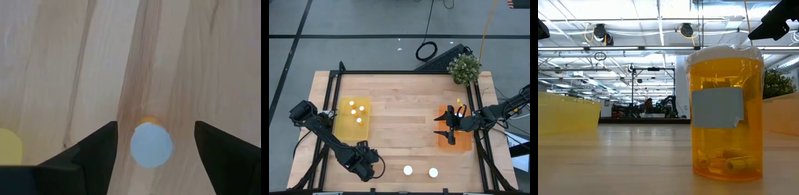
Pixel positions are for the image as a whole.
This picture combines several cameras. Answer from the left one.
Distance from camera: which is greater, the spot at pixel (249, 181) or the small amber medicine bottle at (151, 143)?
the small amber medicine bottle at (151, 143)
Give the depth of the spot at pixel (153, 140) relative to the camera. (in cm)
around 10.7 cm
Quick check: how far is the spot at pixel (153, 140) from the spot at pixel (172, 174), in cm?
around 8.4 cm
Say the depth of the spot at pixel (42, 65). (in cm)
around 17.4 cm
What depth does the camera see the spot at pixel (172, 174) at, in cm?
around 16.9 cm
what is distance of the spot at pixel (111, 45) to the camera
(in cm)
around 16.7 cm
